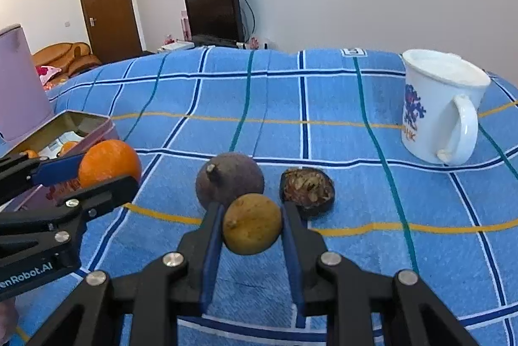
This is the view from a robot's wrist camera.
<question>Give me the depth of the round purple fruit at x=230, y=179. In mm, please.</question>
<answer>173 millimetres</answer>
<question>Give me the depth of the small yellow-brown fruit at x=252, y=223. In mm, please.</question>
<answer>103 millimetres</answer>
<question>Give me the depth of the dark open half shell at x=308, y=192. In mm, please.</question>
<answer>182 millimetres</answer>
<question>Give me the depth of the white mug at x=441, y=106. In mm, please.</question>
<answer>181 millimetres</answer>
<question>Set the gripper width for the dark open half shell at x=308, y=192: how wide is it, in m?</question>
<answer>0.042 metres</answer>
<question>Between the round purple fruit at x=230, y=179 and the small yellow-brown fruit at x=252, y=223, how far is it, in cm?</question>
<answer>7.2 centimetres</answer>
